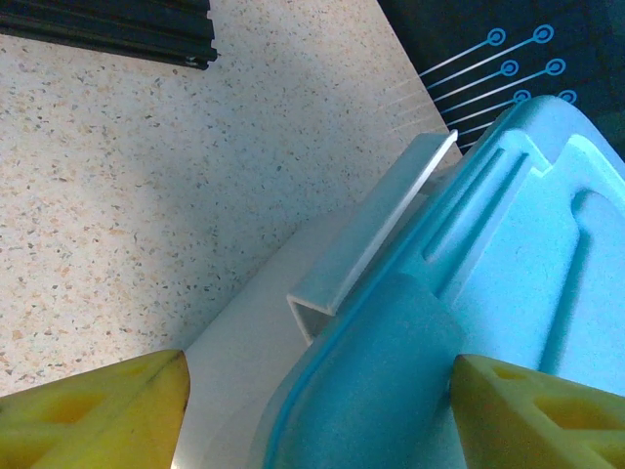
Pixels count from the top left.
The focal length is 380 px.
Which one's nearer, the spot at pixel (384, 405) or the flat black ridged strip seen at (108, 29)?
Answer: The spot at pixel (384, 405).
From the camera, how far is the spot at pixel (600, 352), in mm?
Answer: 132 millimetres.
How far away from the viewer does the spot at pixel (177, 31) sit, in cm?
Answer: 24.0 centimetres.
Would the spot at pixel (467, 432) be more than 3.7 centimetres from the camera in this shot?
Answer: Yes.
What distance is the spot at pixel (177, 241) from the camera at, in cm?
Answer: 24.2 centimetres.
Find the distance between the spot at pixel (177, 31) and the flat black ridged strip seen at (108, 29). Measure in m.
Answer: 0.041 metres.
